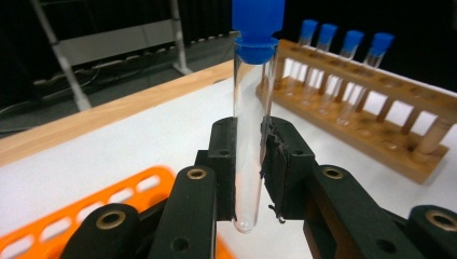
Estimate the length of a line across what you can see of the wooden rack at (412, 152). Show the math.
Real span ≈ 8.9 cm
Edge pixels: (347, 141), (373, 69)
Span in the image = √((373 − 347)² + (141 − 69)²) = 77 px
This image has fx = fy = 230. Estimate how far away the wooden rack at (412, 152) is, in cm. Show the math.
Depth = focal length × real span ÷ span in the image = 230 × 8.9 ÷ 77 = 26.6 cm
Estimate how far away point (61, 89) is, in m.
1.68
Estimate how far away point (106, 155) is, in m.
0.28
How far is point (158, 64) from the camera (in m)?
2.00
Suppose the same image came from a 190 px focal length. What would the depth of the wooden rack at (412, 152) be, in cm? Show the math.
Depth = focal length × real span ÷ span in the image = 190 × 8.9 ÷ 77 = 22.0 cm
